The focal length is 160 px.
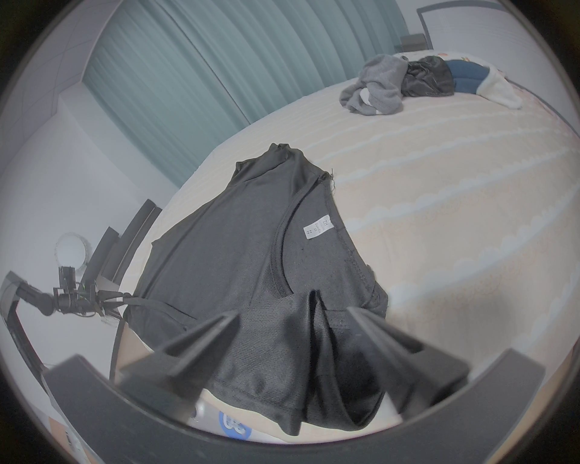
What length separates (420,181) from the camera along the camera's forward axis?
0.458 feet

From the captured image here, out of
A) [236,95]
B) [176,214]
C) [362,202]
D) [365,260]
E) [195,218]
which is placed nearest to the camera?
[365,260]

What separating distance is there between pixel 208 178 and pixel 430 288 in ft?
2.333

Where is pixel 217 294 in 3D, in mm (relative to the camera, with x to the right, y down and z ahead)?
(-92, 80, 181)

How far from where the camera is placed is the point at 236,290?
17.1 centimetres

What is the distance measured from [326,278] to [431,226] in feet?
0.353

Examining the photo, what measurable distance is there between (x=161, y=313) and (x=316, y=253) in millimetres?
294

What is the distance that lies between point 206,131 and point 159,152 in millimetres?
890

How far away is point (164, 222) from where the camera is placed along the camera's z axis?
0.598 metres

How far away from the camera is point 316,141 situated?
0.304 m

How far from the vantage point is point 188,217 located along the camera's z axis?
0.413 metres

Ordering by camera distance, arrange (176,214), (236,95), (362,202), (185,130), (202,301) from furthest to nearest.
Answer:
(185,130) > (236,95) > (176,214) > (202,301) > (362,202)

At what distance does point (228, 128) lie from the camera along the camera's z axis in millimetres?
1421

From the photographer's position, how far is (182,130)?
56.03 inches

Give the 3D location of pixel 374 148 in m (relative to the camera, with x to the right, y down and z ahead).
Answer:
(0.131, -0.129, 0.206)

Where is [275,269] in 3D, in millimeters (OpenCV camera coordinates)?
(-15, 39, 159)

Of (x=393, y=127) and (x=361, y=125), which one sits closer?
(x=393, y=127)

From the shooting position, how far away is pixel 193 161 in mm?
1799

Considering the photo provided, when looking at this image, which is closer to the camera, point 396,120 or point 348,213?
point 348,213

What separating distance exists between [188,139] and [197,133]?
0.172m

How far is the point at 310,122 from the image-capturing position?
1.341ft

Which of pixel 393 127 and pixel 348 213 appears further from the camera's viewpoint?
pixel 393 127

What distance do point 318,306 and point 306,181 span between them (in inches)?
6.69
